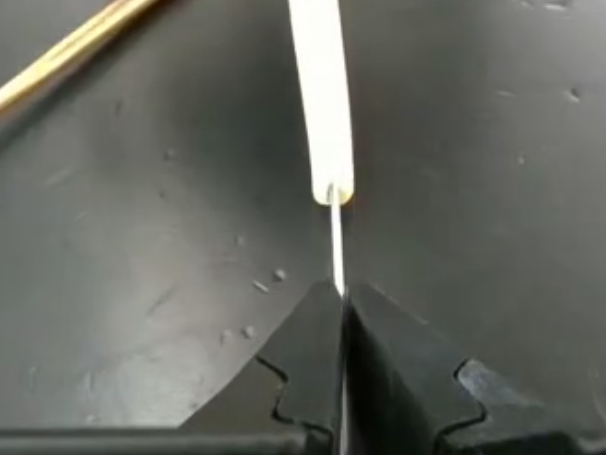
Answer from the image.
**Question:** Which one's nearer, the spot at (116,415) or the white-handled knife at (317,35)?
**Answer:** spot at (116,415)

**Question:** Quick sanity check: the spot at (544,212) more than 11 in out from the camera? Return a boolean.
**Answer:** false

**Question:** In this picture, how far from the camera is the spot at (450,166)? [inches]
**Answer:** 5.2

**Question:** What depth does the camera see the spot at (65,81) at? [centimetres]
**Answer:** 15.3

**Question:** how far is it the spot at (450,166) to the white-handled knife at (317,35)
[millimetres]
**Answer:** 49

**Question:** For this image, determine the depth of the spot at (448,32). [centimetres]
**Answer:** 14.8

